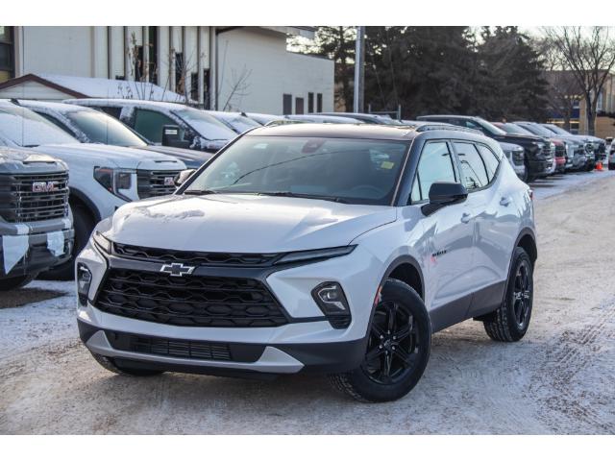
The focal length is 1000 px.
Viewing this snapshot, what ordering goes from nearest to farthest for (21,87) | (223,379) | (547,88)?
1. (223,379)
2. (21,87)
3. (547,88)

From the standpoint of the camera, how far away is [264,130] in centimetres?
734

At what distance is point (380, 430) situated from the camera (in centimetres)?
529

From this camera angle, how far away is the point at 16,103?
1147cm

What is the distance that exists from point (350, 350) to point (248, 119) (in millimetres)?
13636

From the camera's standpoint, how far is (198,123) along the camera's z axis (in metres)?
15.1

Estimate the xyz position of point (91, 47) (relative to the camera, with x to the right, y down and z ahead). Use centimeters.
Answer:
(-639, -542, 2970)

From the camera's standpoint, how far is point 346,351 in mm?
5328

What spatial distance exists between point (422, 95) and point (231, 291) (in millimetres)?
54500

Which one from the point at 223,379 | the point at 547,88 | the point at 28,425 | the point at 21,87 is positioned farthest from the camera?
the point at 547,88

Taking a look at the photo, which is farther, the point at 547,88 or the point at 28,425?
the point at 547,88

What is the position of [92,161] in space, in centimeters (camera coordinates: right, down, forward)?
(-222, -71, 1036)

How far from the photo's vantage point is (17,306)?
28.8 feet

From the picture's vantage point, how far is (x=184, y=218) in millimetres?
5719

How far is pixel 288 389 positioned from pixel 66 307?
11.0 feet

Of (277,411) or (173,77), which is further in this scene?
(173,77)

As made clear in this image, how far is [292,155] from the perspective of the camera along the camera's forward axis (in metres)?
6.83

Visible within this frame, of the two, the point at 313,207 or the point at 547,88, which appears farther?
the point at 547,88

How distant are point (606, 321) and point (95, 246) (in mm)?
4837

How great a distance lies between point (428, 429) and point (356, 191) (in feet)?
5.63

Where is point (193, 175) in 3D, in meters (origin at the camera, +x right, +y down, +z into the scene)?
(-0.80, -0.39, 7.05)

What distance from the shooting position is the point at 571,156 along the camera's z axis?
3362cm

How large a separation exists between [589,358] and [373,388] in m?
2.31
